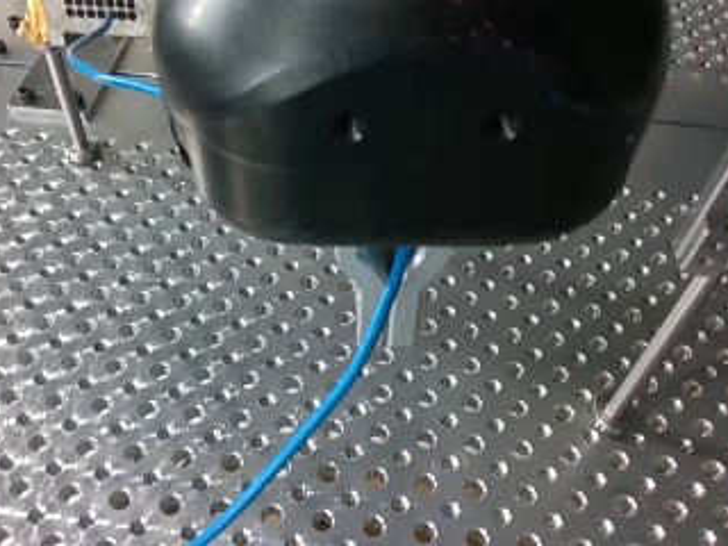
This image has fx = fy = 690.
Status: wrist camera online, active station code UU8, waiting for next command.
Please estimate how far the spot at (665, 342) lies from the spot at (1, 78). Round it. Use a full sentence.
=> The estimated distance from the spot at (1, 78) to the spot at (665, 342) is 16 inches.
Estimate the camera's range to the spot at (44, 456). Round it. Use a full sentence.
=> The camera depth at the spot at (44, 456) is 11 inches.
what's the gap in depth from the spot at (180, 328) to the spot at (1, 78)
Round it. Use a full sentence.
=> From the camera, the spot at (1, 78) is more distant than the spot at (180, 328) by 5 inches.
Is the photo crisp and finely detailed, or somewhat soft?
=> Somewhat soft
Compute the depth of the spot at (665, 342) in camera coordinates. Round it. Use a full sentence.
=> The spot at (665, 342) is at a depth of 10 inches.
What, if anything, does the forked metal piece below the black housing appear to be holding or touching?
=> A blue cable
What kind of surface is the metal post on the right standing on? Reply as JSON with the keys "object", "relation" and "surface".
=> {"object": "metal post", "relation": "on", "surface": "perforated metal plate"}
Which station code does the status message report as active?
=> UU8
